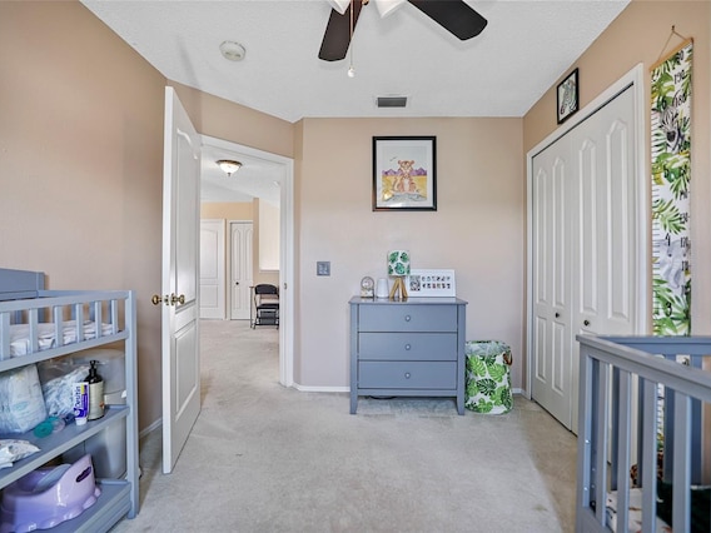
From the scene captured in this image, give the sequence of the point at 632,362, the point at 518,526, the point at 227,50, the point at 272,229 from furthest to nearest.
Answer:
the point at 272,229, the point at 227,50, the point at 518,526, the point at 632,362

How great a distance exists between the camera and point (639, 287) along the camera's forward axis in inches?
57.6

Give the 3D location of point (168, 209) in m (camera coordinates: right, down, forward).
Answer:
(-0.92, -0.28, 1.68)

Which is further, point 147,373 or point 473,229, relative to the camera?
point 473,229

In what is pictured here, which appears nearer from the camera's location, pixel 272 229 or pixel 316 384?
pixel 316 384

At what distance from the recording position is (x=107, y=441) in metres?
1.51

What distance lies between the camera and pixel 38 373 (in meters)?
1.35

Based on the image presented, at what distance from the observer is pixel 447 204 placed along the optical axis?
2.79 meters

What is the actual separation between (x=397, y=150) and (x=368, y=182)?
0.36 meters

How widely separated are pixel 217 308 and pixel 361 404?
497 centimetres

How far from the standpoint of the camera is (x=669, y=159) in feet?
4.28

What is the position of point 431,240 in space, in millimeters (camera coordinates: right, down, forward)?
(652, -220, 2802)

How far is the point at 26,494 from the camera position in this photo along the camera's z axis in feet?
4.01

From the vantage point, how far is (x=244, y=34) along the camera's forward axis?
1.85 m

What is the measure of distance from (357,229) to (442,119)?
1.18 meters

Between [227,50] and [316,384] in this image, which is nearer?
[227,50]

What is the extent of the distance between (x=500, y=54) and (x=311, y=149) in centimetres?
157

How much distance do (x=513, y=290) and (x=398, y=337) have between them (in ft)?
3.73

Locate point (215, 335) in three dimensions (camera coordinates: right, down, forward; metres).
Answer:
(-2.12, 1.06, 5.17)

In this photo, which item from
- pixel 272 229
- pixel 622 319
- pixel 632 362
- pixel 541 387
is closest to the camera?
pixel 632 362

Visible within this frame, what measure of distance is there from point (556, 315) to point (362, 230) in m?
1.59

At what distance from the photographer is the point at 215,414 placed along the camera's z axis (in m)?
2.44

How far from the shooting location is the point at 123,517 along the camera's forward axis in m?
1.44
